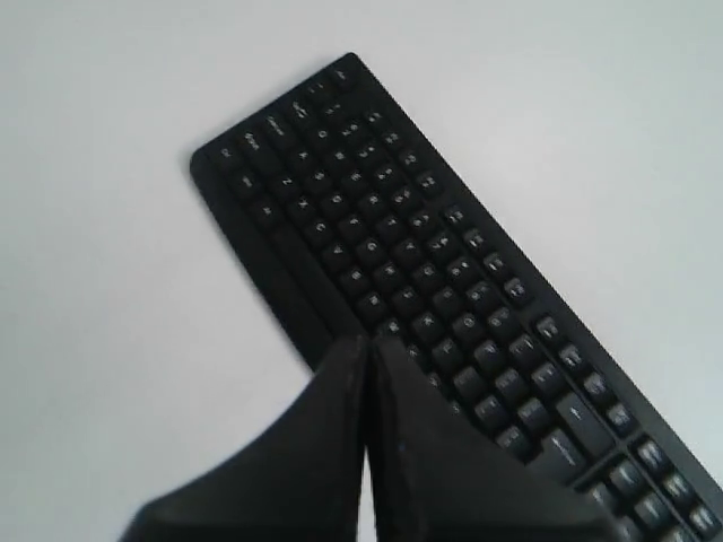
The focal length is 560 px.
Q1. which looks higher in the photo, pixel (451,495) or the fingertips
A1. the fingertips

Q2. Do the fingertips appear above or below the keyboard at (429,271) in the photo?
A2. below

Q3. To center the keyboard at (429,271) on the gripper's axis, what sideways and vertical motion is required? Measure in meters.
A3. 0.043 m to the right; 0.056 m down

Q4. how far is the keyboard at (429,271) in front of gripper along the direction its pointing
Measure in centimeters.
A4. approx. 20.8 cm

